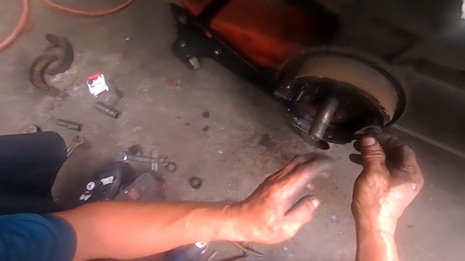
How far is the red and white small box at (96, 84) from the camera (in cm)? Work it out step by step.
Endpoints: (89, 76), (97, 96)
Actual size ≈ 6.9 cm
Apparent size = √((97 − 89)² + (96 − 76)²) = 22 px
Focal length ≈ 210 px
Depth = focal length × actual size ÷ apparent size = 210 × 6.9 ÷ 22 = 65.9 cm
